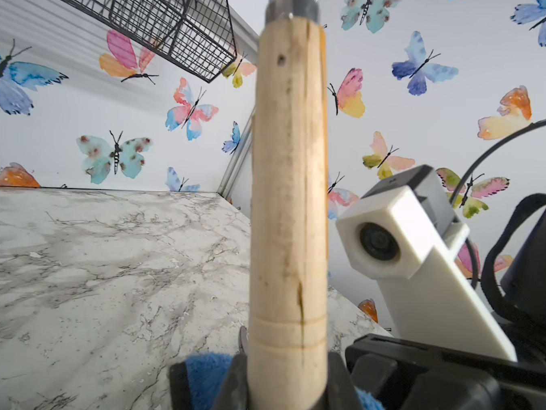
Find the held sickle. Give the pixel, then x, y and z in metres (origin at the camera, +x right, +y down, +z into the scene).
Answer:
(286, 195), at (0.003, -0.002, 0.068)

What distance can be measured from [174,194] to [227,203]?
0.16 meters

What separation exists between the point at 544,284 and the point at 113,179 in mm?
644

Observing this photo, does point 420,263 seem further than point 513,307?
No

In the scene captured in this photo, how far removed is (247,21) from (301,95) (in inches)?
26.56

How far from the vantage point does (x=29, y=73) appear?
0.39 metres

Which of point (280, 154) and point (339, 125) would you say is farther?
point (339, 125)

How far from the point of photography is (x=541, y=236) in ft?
0.46

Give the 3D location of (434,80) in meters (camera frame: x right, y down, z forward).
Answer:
(0.377, -0.271, 0.637)

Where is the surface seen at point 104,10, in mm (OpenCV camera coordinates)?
(-244, -264, 405)

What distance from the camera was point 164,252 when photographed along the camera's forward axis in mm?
470

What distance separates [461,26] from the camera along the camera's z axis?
608 mm

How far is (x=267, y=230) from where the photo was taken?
6.8 cm

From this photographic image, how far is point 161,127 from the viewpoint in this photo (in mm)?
605

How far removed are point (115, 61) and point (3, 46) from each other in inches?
5.63

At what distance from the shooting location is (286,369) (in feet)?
0.22

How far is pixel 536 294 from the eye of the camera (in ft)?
0.45

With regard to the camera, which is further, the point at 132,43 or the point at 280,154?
the point at 132,43
